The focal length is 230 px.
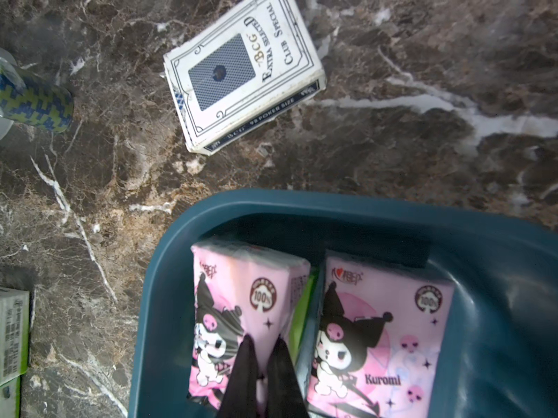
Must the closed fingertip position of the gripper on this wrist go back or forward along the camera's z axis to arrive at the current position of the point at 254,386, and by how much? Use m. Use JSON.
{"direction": "back", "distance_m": 0.026}

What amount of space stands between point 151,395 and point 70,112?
235mm

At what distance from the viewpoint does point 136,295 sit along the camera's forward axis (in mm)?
180

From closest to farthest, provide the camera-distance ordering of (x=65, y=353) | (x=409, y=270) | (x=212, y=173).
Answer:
(x=409, y=270) → (x=212, y=173) → (x=65, y=353)

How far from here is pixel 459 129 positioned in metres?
0.134

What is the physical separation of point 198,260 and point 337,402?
0.091 metres

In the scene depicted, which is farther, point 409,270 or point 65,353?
point 65,353

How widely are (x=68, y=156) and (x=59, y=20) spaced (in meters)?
0.126

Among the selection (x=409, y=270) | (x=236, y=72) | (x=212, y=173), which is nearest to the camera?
(x=409, y=270)

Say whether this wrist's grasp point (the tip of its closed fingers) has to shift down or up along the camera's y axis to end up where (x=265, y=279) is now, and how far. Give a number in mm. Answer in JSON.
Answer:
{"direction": "up", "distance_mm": 27}

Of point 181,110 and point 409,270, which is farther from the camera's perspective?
point 181,110

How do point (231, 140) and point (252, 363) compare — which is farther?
point (231, 140)

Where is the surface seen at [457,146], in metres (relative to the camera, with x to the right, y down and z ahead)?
(0.094, -0.031, 0.134)

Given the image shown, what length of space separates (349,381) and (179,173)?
162 millimetres

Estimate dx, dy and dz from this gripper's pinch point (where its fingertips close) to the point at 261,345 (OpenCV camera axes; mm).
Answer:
(0, -4, -4)

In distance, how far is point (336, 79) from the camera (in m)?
0.150

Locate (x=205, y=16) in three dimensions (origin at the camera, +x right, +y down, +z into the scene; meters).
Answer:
(-0.056, -0.135, 0.175)

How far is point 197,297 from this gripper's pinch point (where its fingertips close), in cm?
3.6

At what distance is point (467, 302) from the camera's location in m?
0.126

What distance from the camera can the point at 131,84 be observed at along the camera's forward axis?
19.0 centimetres

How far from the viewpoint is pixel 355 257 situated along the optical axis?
0.123 meters

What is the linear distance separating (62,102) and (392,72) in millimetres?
265

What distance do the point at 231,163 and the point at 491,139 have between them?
0.147 m

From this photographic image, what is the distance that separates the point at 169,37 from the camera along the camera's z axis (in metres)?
0.182

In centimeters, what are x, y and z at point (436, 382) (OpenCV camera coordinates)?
(8.1, 8.4, 12.7)

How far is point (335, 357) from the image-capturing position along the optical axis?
11.3 cm

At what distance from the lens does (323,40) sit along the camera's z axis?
0.502ft
